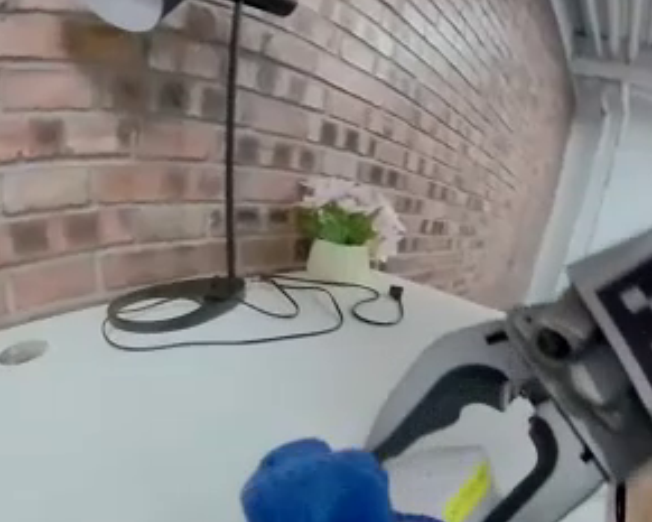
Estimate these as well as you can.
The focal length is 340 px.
(1) What distance is the spot at pixel (462,429) from the camera at?
Solution: approximately 25.6cm
(2) What's the camera depth reading for the spot at pixel (272,117)?
Solution: approximately 60.8cm
(3) What is the distance between the camera and the spot at pixel (628,202)?
Solution: approximately 255.3cm
(4) distance from camera to the spot at pixel (63,153)?
Solution: approximately 38.1cm
(5) For this image, determine the depth of the spot at pixel (296,269).
Solution: approximately 73.6cm
(6) Hey, which is nearer the camera, the spot at pixel (608,162) or the spot at pixel (220,348)?
Solution: the spot at pixel (220,348)
(7) What's the 3D distance the spot at pixel (220,348) to the spot at pixel (462,429)?
Solution: approximately 26.3cm
